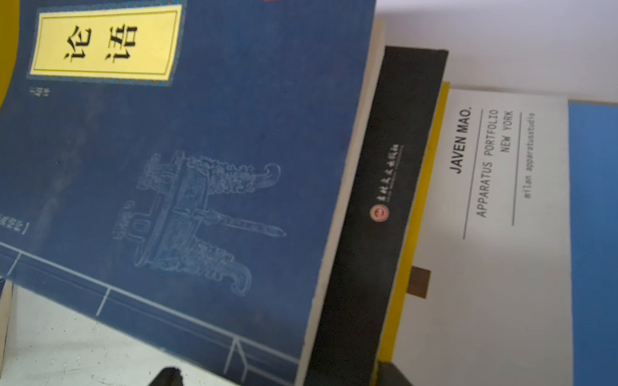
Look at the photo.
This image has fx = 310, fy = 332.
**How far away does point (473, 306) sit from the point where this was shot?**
13.4 cm

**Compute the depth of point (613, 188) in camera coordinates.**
18.1 cm

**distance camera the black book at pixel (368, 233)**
11.3 cm

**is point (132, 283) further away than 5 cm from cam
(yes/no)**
Yes

